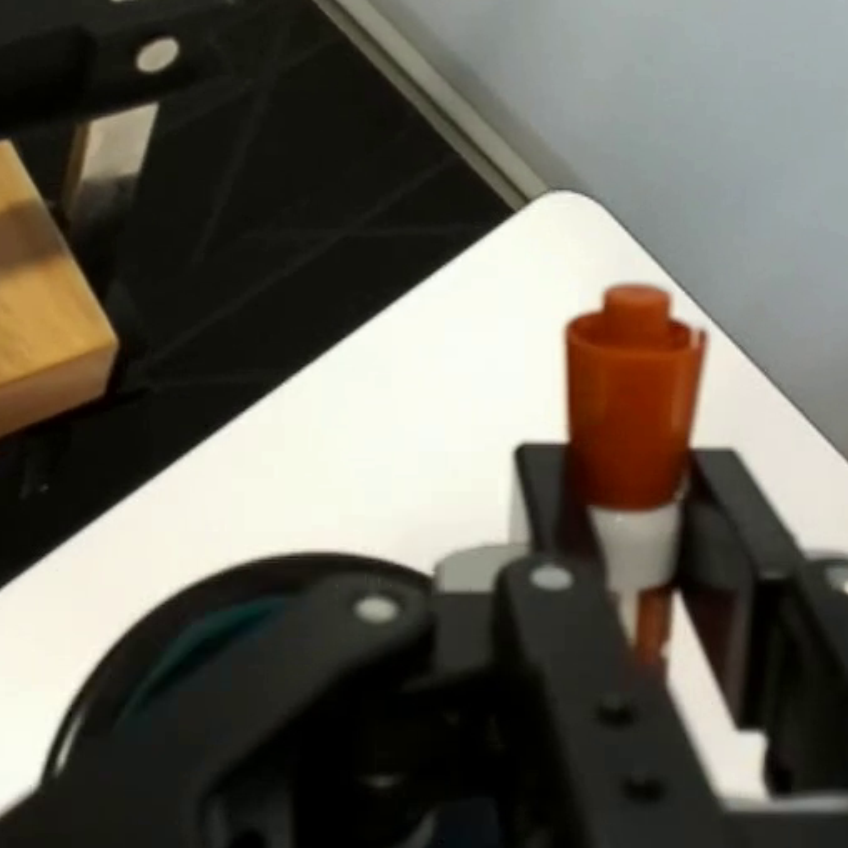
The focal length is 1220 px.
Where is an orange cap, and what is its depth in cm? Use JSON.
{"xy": [632, 349], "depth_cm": 16.8}
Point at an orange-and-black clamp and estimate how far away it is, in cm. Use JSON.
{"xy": [84, 45], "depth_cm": 23.1}
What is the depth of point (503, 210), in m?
1.479
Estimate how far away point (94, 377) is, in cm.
28.9
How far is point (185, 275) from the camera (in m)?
1.291
